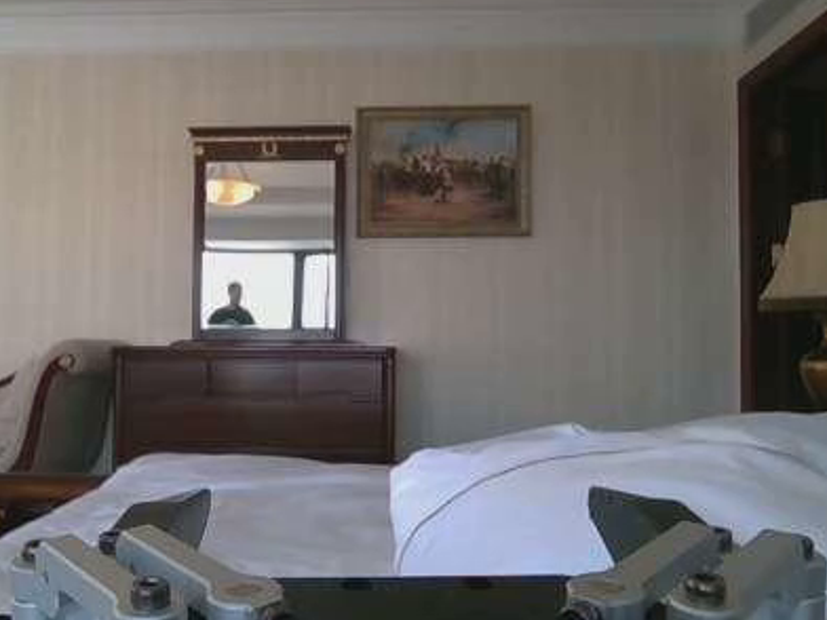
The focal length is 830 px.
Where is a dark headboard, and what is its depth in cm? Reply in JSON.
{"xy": [302, 399], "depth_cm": 332.7}
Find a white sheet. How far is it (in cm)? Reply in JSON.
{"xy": [290, 515], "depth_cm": 124.8}
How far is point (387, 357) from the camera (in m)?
3.320
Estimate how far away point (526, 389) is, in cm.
376.2
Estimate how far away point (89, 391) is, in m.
3.378
